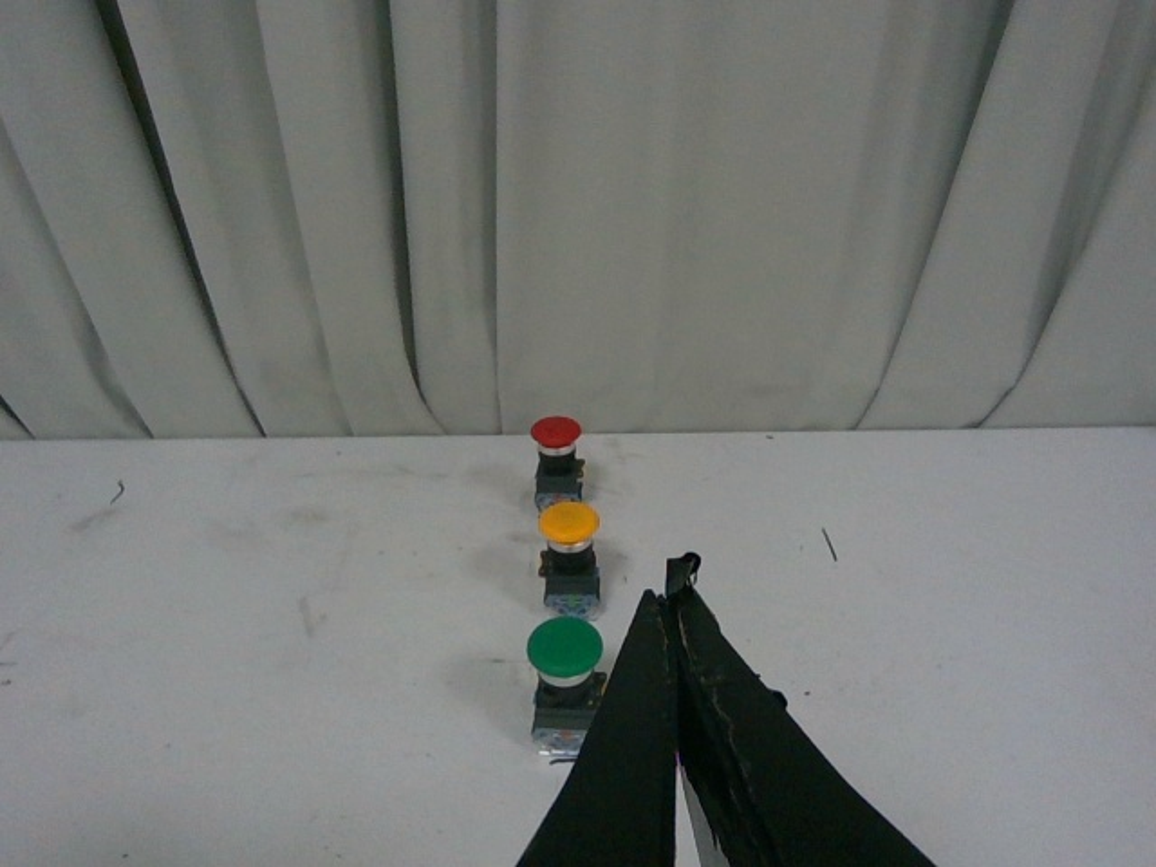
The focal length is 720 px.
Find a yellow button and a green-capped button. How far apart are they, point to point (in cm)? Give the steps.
Yellow button: at (568, 522), depth ≈ 44.8 cm
Green-capped button: at (564, 649), depth ≈ 36.0 cm
Offset in the image plane ≈ 5.4 cm
Depth offset = 44.8 − 36.0 = 8.8 cm
Total distance = √(offset in the image plane² + depth offset²) = √(5.4² + 8.8²) = 10.3 cm
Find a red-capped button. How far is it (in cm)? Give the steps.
Position in the image: (555, 432)
Edges: (531, 432), (580, 432)
Size in pixels = 580 − 531 = 49 px
Real size ≈ 3.7 cm
Distance = focal length × real size / size in pixels = 720 × 3.7 / 49 = 54.4 cm
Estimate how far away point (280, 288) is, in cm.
58.8
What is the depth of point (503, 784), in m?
0.382
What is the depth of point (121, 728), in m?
0.416
